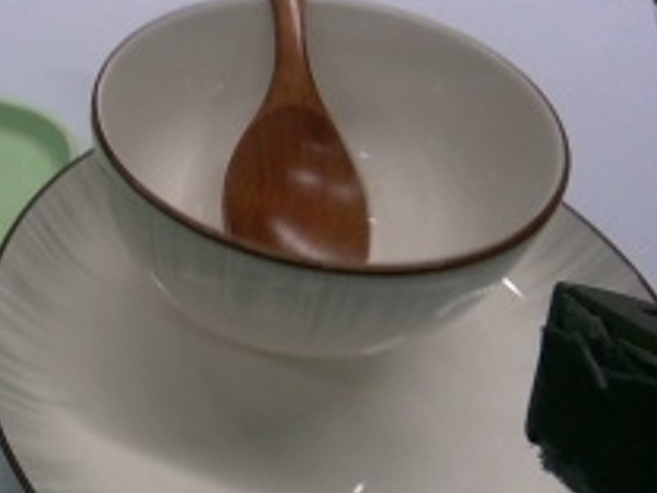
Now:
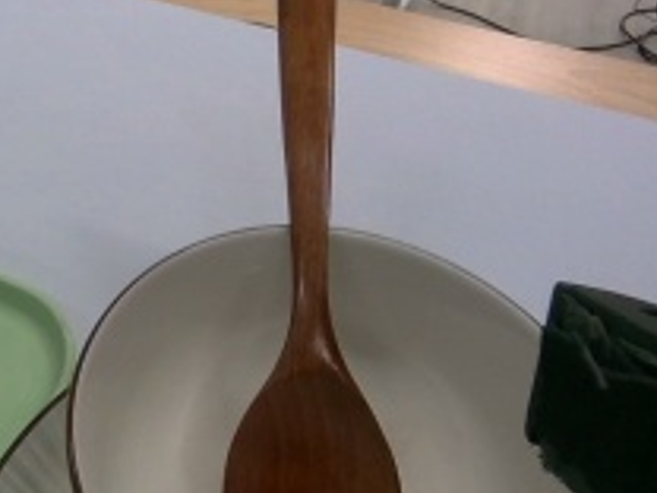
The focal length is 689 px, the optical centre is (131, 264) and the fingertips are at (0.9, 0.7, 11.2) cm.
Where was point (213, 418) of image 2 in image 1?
[212, 168]
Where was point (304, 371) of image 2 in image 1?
[287, 106]
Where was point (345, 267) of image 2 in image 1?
[324, 32]
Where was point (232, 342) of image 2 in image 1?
[222, 112]
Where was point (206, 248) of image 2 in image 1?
[191, 14]
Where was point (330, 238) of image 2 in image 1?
[306, 1]
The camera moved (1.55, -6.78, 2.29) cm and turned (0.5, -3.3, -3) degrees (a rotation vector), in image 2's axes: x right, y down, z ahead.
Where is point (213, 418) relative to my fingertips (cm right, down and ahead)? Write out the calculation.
In image 1: (212, 168)
Lens distortion: small
Corrected for the turn = (212, 168) rotated by (-0.5, 3.3, 3) degrees = (257, 179)
Parallax in y = 179 - 418 = -239 px
Pixels from centre = 179 - 264 = -85 px
Depth = (focal length * move down - pixels from centre * move ahead) / parallax = (689 * (-6.78) - (-85) * 2.29) / (-239) = (-4671.42 - (-194.65)) / (-239) = -4476.77 / (-239) = 18.7 cm
Right of the camera = (x - centre x) * depth / focal length = (213 - 131) * 18.7 / 689 = 2.2 cm
Down from the camera = (y - centre y) * depth / focal length = (418 - 264) * 18.7 / 689 = 4.2 cm
Offset = (right, down, depth) - fingertips = (2.2, 4.2, 18.7) - (0.9, 0.7, 11.2) = (1.3, 3.5, 7.5) cm
Between the fingers? no
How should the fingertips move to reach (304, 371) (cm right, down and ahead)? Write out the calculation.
In image 1: (287, 106)
Lens distortion: small
Corrected for the turn = (287, 106) rotated by (-0.5, 3.3, 3) degrees = (337, 119)
Parallax in y = 119 - 371 = -252 px
Pixels from centre = 119 - 264 = -145 px
Depth = (focal length * move down - pixels from centre * move ahead) / parallax = (689 * (-6.78) - (-145) * 2.29) / (-252) = (-4671.42 - (-332.05)) / (-252) = -4339.37 / (-252) = 17.2 cm
Right of the camera = (x - centre x) * depth / focal length = (304 - 131) * 17.2 / 689 = 4.3 cm
Down from the camera = (y - centre y) * depth / focal length = (371 - 264) * 17.2 / 689 = 2.7 cm
Offset = (right, down, depth) - fingertips = (4.3, 2.7, 17.2) - (0.9, 0.7, 11.2) = (3.4, 2.0, 6.0) cm
Between the fingers? no
